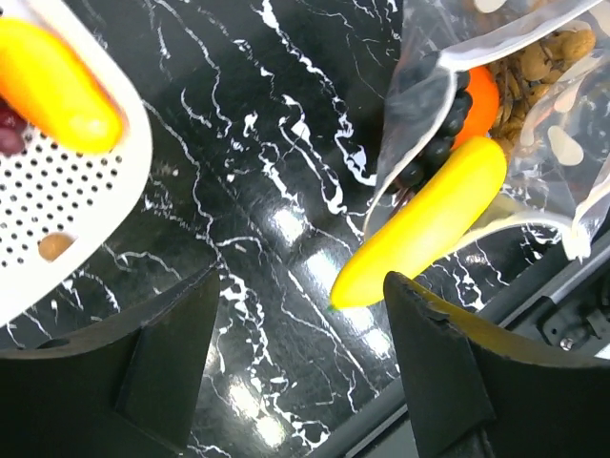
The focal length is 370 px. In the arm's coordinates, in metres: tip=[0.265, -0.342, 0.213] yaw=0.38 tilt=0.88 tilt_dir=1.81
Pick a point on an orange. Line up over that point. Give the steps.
Orange: pixel (483, 91)
Going straight down, the gripper lands at: (267, 253)
Gap right in the image ≈ 0.142 m
Gap up in the image ≈ 0.120 m
Image right, in the arm's axes = (cos(yaw), sin(yaw)) = (cos(0.38), sin(0.38)) = (0.929, 0.371)
Image up, in the arm's axes = (-sin(yaw), cos(yaw)) = (-0.371, 0.929)
Move = gap right · image right + gap up · image up = 0.142 · (0.929, 0.371) + 0.120 · (-0.371, 0.929) = (0.087, 0.164) m
Target = tip + move = (0.265, -0.342) + (0.087, 0.164) = (0.352, -0.178) m
Length of the move = √(0.087² + 0.164²) = 0.186 m
Already lined up (within 0.02 m)? 0.186 ≥ 0.02, so no
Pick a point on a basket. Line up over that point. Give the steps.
Basket: pixel (55, 190)
Going straight down, the gripper lands at: (267, 253)
Gap right in the image ≈ -0.180 m
Gap up in the image ≈ 0.053 m
Image right, in the arm's axes = (cos(yaw), sin(yaw)) = (cos(0.38), sin(0.38)) = (0.929, 0.371)
Image up, in the arm's axes = (-sin(yaw), cos(yaw)) = (-0.371, 0.929)
Move = gap right · image right + gap up · image up = -0.180 · (0.929, 0.371) + 0.053 · (-0.371, 0.929) = (-0.187, -0.018) m
Target = tip + move = (0.265, -0.342) + (-0.187, -0.018) = (0.078, -0.360) m
Length of the move = √((-0.187)² + (-0.018)²) = 0.188 m
Already lined up (within 0.02 m)? 0.188 ≥ 0.02, so no
